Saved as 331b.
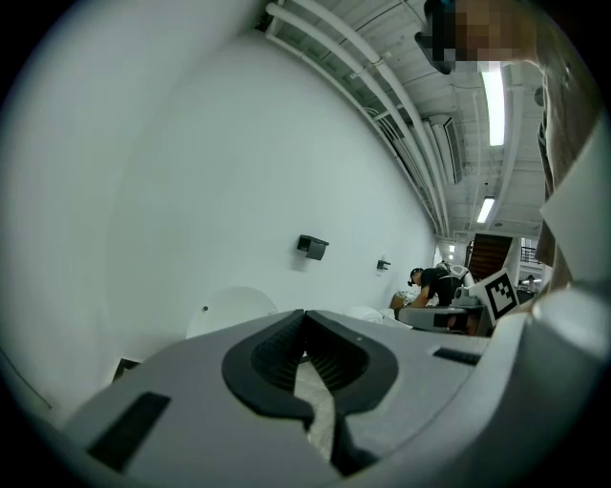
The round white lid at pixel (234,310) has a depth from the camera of 18.6 inches.
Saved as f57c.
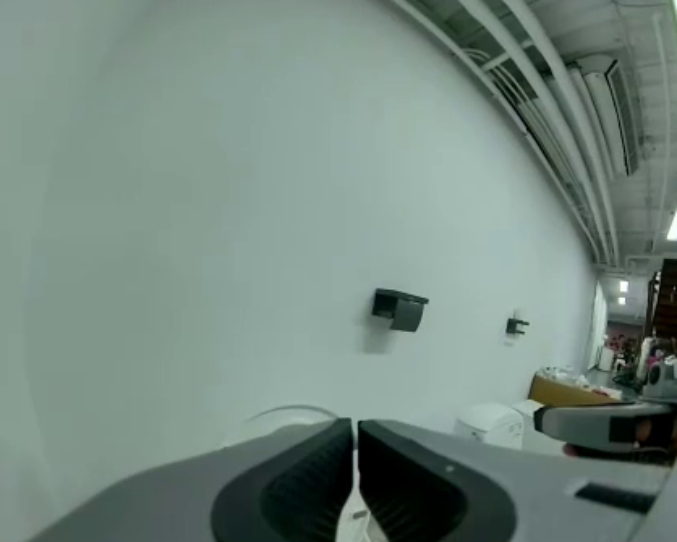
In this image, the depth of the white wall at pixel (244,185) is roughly 26.0 inches.
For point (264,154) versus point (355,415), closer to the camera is point (264,154).
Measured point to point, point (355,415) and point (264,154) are 37.0 inches apart.
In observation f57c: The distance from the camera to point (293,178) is 28.6 inches.
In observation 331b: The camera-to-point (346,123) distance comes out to 42.5 inches.
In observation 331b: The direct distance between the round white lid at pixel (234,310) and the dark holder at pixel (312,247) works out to 22.1 inches.
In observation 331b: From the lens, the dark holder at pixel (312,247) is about 34.9 inches away.
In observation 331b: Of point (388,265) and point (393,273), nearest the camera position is point (388,265).
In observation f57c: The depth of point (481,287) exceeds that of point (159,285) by 25.7 inches.
